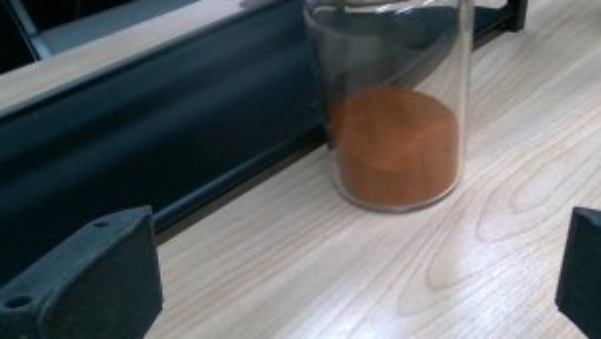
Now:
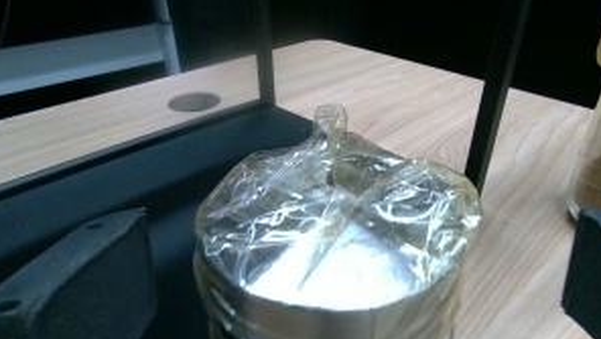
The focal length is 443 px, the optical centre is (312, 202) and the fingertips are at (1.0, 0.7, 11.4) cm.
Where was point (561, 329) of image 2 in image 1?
[594, 91]
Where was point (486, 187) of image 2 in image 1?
[530, 15]
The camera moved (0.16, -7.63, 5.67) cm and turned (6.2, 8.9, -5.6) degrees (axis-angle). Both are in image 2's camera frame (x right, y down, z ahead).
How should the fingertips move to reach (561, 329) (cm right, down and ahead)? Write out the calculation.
In image 1: (594, 91)
Lens distortion: small
Corrected for the turn = (594, 91) rotated by (-6.2, -8.9, 5.6) degrees = (508, 170)
Parallax in y = 170 - 329 = -159 px
Pixels from centre = 170 - 202 = -32 px
Depth = (focal length * move down - pixels from centre * move ahead) / parallax = (443 * (-7.63) - (-32) * 5.67) / (-159) = (-3380.09 - (-181.44)) / (-159) = -3198.65 / (-159) = 20.1 cm
Right of the camera ≈ 11.4 cm
Down from the camera ≈ 5.9 cm
Offset = (right, down, depth) - fingertips = (11.4, 5.9, 20.1) - (1.0, 0.7, 11.4) = (10.4, 5.2, 8.7) cm
Between the fingers? no
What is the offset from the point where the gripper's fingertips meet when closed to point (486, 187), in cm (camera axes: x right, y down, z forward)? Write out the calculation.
In image 1: (530, 15)
Lens distortion: small
Corrected for the turn = (530, 15) rotated by (-6.2, -8.9, 5.6) degrees = (457, 95)
Parallax in y = 95 - 187 = -92 px
Pixels from centre = 95 - 202 = -107 px
Depth = (focal length * move down - pixels from centre * move ahead) / parallax = (443 * (-7.63) - (-107) * 5.67) / (-92) = (-3380.09 - (-606.69)) / (-92) = -2773.4 / (-92) = 30.1 cm
Right of the camera = (x - centre x) * depth / focal length = (486 - 312) * 30.1 / 443 = 11.8 cm
Down from the camera = (y - centre y) * depth / focal length = (187 - 202) * 30.1 / 443 = -1.0 cm
Offset = (right, down, depth) - fingertips = (11.8, -1.0, 30.1) - (1.0, 0.7, 11.4) = (10.8, -1.7, 18.7) cm
Between the fingers? no
